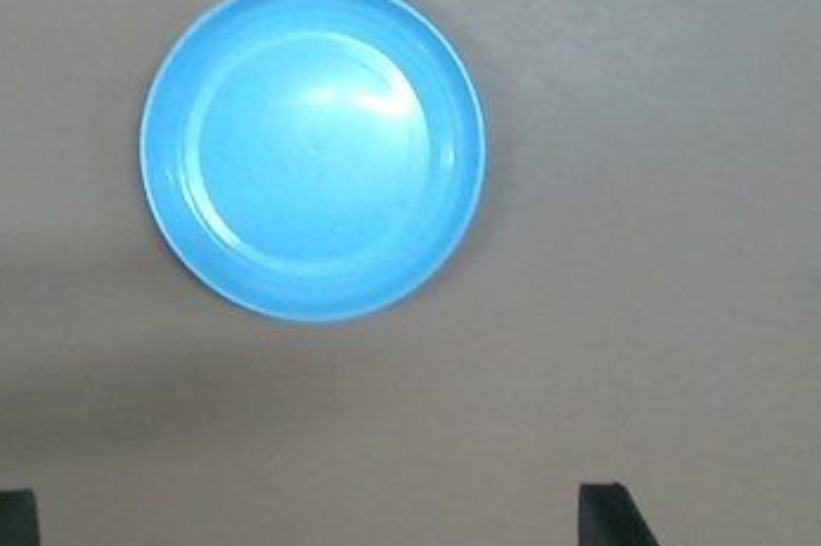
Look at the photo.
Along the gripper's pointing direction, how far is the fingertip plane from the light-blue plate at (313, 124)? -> 15.1 in
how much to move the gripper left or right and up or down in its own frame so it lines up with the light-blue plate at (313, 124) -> left by 0.7 in, up by 1.7 in
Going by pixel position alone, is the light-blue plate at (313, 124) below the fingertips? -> no
